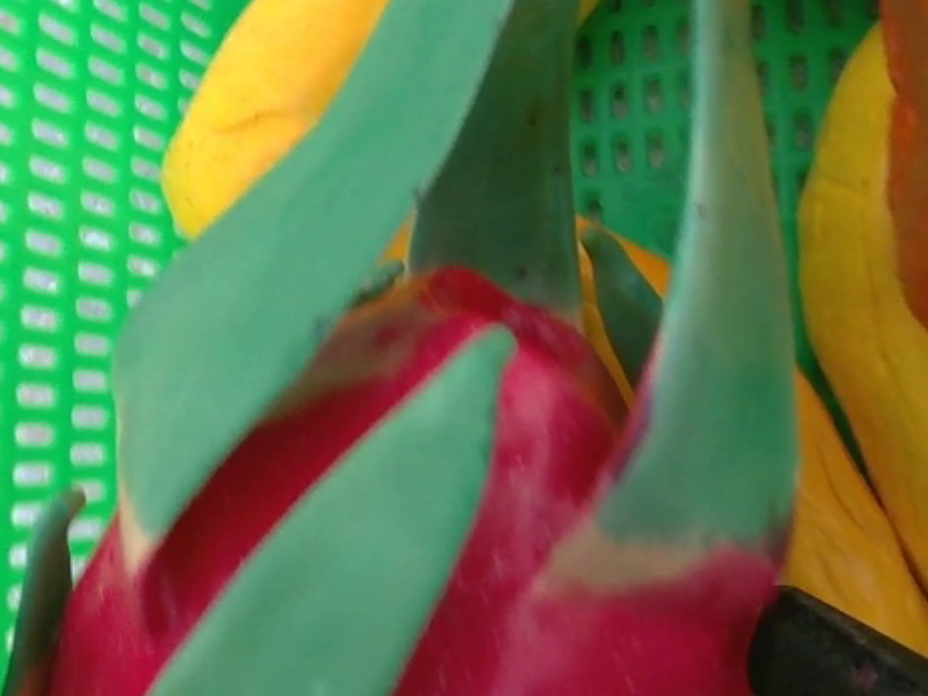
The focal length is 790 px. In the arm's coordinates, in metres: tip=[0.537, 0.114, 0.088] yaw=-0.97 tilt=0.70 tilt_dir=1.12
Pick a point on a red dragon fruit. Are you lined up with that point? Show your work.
Red dragon fruit: at (468, 570)
Where the gripper would land if lowered vertically: (368, 634)
Offset right in the picture ≈ 0.018 m
Offset up in the picture ≈ 0.011 m
Picture right, in the arm's axes = (cos(yaw), sin(yaw)) = (cos(-0.97), sin(-0.97)) = (0.565, -0.825)
Picture up, in the arm's axes = (-sin(yaw), cos(yaw)) = (0.825, 0.565)
Move = offset right * picture right + offset up * picture up = 0.018 * (0.565, -0.825) + 0.011 * (0.825, 0.565) = (0.019, -0.009) m
Target = tip + move = (0.537, 0.114) + (0.019, -0.009) = (0.556, 0.105) m
Length of the move = sqrt(0.019^2 + (-0.009)^2) = 0.021 m
Lined up (within 0.02 m)? 0.021 >= 0.02, so no
